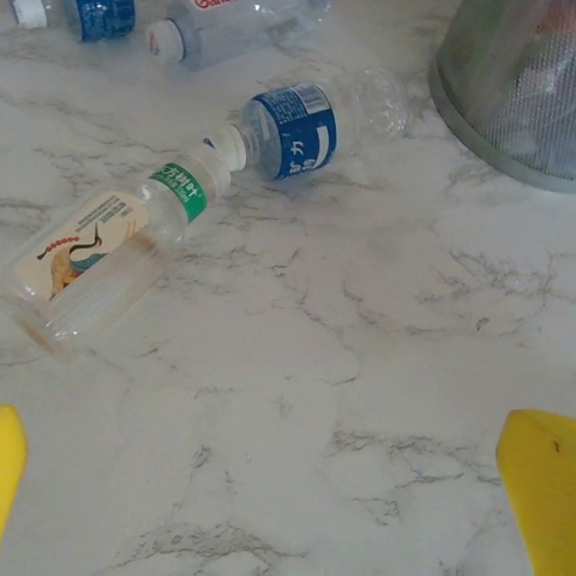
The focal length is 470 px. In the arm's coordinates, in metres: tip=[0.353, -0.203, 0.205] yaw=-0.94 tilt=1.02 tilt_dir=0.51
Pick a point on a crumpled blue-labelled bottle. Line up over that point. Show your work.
Crumpled blue-labelled bottle: pixel (295, 130)
Going straight down, the gripper lands at: (193, 498)
Error right in the image ~ 0.049 m
Error up in the image ~ 0.229 m
Image right, in the arm's axes = (cos(yaw), sin(yaw)) = (cos(-0.94), sin(-0.94)) = (0.590, -0.808)
Image up, in the arm's axes = (-sin(yaw), cos(yaw)) = (0.808, 0.590)
Move = error right * image right + error up * image up = 0.049 * (0.590, -0.808) + 0.229 * (0.808, 0.590) = (0.214, 0.096) m
New position = tip + move = (0.353, -0.203) + (0.214, 0.096) = (0.567, -0.107) m
Distance to move = sqrt(0.214**2 + 0.096**2) = 0.235 m
Lined up already (within 0.02 m)? 0.235 >= 0.02, so no
